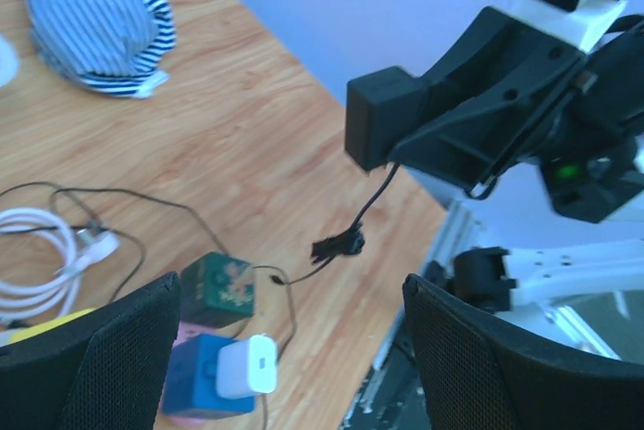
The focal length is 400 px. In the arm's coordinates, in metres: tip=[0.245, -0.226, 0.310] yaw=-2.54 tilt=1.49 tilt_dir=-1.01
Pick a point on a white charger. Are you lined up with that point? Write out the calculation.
White charger: pixel (247, 373)
Spot straight below the gripper: (140, 406)
Offset right in the image ≈ 0.054 m
Offset up in the image ≈ 0.009 m
Image right, in the arm's axes = (cos(yaw), sin(yaw)) = (cos(-2.54), sin(-2.54)) = (-0.824, -0.566)
Image up, in the arm's axes = (-sin(yaw), cos(yaw)) = (0.566, -0.824)
Move = offset right * image right + offset up * image up = 0.054 * (-0.824, -0.566) + 0.009 * (0.566, -0.824) = (-0.039, -0.038) m
Target = tip + move = (0.245, -0.226) + (-0.039, -0.038) = (0.206, -0.264) m
Distance to move = sqrt((-0.039)^2 + (-0.038)^2) = 0.054 m
Lined up (within 0.02 m)? 0.054 >= 0.02, so no
